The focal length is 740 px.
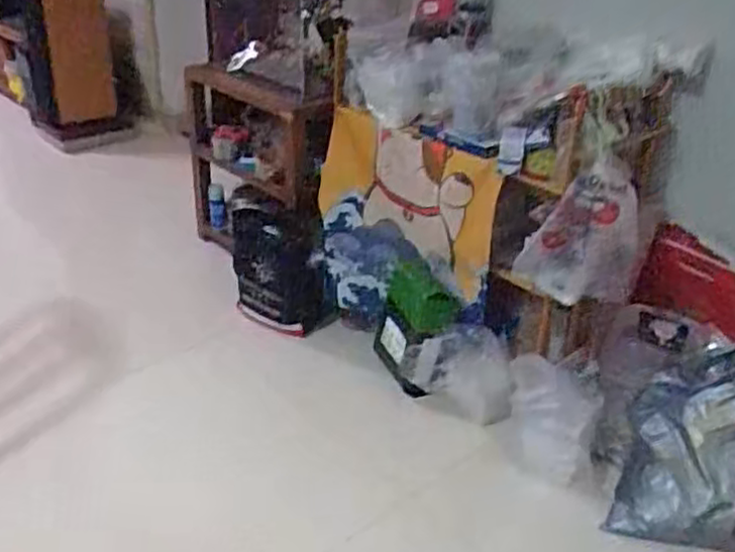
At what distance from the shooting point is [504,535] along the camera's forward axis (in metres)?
1.576

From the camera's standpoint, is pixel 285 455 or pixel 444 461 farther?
pixel 285 455

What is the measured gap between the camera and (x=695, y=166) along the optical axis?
1597mm

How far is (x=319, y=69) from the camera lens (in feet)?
6.871

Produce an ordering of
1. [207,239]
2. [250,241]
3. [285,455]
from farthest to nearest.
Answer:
[207,239] > [250,241] > [285,455]

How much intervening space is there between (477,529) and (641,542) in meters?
0.330

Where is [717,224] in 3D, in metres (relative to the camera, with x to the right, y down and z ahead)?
(0.758, -0.112, 1.610)

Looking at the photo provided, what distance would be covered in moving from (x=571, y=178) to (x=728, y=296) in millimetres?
447

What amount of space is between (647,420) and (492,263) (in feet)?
1.540

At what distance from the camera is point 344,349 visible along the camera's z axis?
6.554 ft

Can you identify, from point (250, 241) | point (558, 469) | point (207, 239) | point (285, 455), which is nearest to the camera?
point (558, 469)

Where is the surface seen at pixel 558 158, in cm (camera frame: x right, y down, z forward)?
(39.5, -24.2, 153.2)

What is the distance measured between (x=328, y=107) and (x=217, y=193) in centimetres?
58.7

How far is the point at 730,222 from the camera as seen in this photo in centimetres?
159.5

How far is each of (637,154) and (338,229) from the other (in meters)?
0.808

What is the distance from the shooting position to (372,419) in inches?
72.68

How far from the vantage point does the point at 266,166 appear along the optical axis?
7.127ft

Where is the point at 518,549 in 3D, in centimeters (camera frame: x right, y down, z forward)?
(31.0, 56.1, 154.9)

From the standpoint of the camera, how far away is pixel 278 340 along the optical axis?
2.053m

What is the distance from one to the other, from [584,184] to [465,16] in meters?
0.689

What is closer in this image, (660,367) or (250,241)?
(660,367)

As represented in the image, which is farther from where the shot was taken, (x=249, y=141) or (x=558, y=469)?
(x=249, y=141)

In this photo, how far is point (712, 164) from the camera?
1583 millimetres
